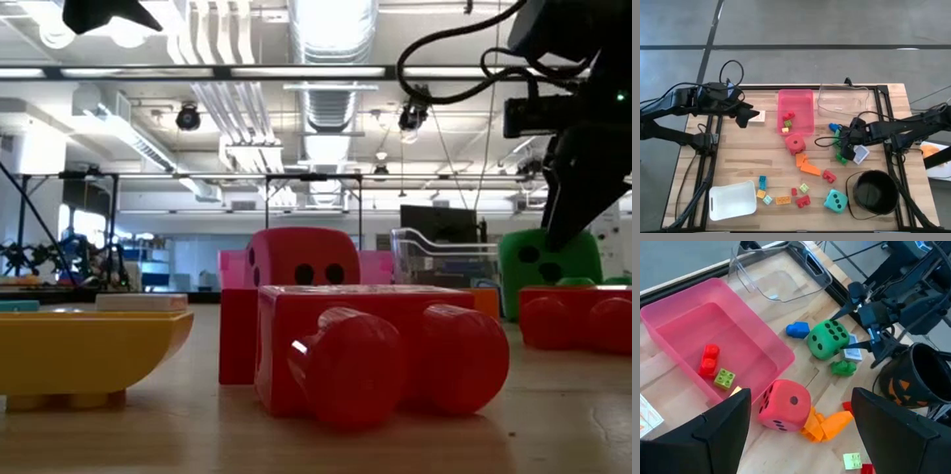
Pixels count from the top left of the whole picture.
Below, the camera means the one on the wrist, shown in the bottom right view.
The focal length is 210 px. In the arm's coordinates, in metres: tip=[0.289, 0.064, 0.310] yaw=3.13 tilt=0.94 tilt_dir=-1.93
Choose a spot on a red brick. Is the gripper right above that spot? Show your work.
Red brick: pixel (710, 360)
Where the gripper would land: (711, 451)
Error right in the picture ≈ -0.035 m
Error up in the picture ≈ 0.157 m
Picture right, in the arm's axes = (cos(yaw), sin(yaw)) = (cos(3.13), sin(3.13)) = (-1.000, 0.012)
Picture up, in the arm's axes = (-sin(yaw), cos(yaw)) = (-0.012, -1.000)
Move = error right · picture right + error up · picture up = -0.035 · (-1.000, 0.012) + 0.157 · (-0.012, -1.000) = (0.033, -0.157) m
New position = tip + move = (0.289, 0.064) + (0.033, -0.157) = (0.322, -0.093) m
Distance to move = √(0.033² + (-0.157)²) = 0.160 m
Lined up (within 0.02 m)? 0.160 ≥ 0.02, so no
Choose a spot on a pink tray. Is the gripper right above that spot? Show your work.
Pink tray: pixel (672, 312)
Where the gripper would land: (711, 451)
Error right in the picture ≈ -0.124 m
Error up in the picture ≈ 0.254 m
Picture right, in the arm's axes = (cos(yaw), sin(yaw)) = (cos(3.13), sin(3.13)) = (-1.000, 0.012)
Picture up, in the arm's axes = (-sin(yaw), cos(yaw)) = (-0.012, -1.000)
Move = error right · picture right + error up · picture up = -0.124 · (-1.000, 0.012) + 0.254 · (-0.012, -1.000) = (0.121, -0.255) m
New position = tip + move = (0.289, 0.064) + (0.121, -0.255) = (0.410, -0.191) m
Distance to move = √(0.121² + (-0.255)²) = 0.282 m
Lined up (within 0.02 m)? 0.282 ≥ 0.02, so no
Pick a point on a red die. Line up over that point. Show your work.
Red die: pixel (784, 405)
Where the gripper would land: (711, 451)
Error right in the picture ≈ 0.103 m
Error up in the picture ≈ 0.076 m
Picture right, in the arm's axes = (cos(yaw), sin(yaw)) = (cos(3.13), sin(3.13)) = (-1.000, 0.012)
Picture up, in the arm's axes = (-sin(yaw), cos(yaw)) = (-0.012, -1.000)
Move = error right · picture right + error up · picture up = 0.103 · (-1.000, 0.012) + 0.076 · (-0.012, -1.000) = (-0.104, -0.075) m
New position = tip + move = (0.289, 0.064) + (-0.104, -0.075) = (0.185, -0.011) m
Distance to move = √((-0.104)² + (-0.075)²) = 0.128 m
Lined up before the move (within 0.02 m)? 0.128 ≥ 0.02, so no
